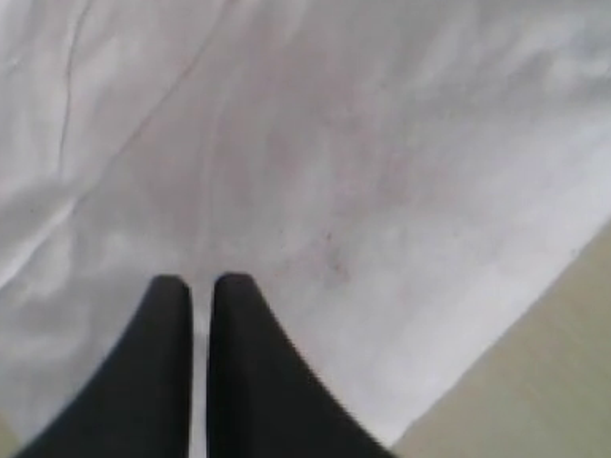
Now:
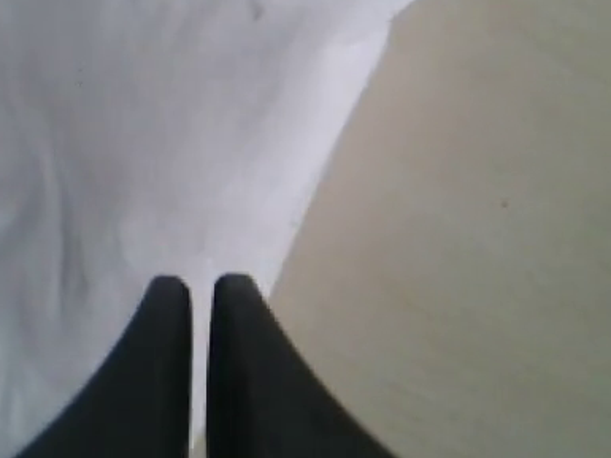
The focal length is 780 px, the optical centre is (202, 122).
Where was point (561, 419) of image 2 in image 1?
out of view
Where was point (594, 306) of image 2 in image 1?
out of view
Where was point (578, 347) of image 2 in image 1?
out of view
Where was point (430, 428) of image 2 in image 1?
out of view
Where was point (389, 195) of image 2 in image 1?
out of view
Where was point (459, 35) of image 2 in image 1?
out of view
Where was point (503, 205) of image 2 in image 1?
out of view
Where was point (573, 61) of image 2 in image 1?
out of view
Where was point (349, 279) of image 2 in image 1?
out of view
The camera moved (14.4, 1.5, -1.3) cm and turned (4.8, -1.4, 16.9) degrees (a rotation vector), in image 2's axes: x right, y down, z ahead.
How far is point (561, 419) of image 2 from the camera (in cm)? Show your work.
Match in image 1: out of view, so can't triangulate
Depth ≈ 17.1 cm
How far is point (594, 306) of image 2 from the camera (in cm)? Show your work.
Match in image 1: out of view, so can't triangulate
Depth ≈ 16.7 cm
